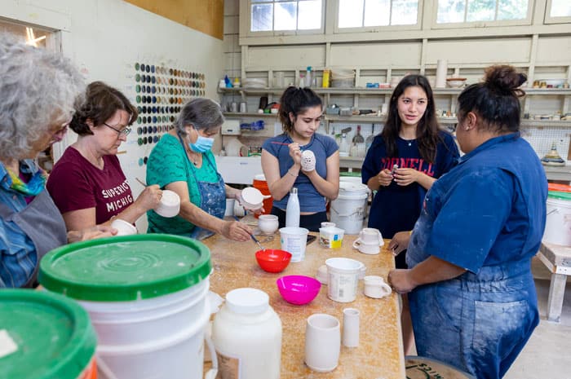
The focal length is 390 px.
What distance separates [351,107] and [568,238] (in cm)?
282

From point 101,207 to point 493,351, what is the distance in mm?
1619

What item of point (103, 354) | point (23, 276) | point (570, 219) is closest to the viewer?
point (103, 354)

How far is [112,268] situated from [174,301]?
0.43 ft

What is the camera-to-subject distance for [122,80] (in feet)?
11.5

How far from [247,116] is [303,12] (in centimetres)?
156

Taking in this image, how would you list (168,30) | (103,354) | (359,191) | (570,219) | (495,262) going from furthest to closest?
(168,30), (359,191), (570,219), (495,262), (103,354)

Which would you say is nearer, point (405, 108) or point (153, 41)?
point (405, 108)

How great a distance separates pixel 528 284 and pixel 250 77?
15.3 feet

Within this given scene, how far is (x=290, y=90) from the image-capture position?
2373 mm

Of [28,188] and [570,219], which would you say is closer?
[28,188]

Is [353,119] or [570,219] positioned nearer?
[570,219]

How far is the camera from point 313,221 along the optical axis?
2.36m

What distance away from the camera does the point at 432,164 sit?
227 centimetres

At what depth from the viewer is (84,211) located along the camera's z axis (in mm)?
1487

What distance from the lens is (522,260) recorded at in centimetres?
139

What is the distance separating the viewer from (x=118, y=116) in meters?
1.66

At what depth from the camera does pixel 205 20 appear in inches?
197

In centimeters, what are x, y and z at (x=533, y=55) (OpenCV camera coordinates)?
(284, -154, 448)

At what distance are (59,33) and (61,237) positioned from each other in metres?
2.31

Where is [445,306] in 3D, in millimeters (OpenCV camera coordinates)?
(586, 430, 1429)

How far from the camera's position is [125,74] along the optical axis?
3.55 m

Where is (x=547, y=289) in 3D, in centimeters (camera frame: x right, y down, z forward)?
(233, 89, 347)
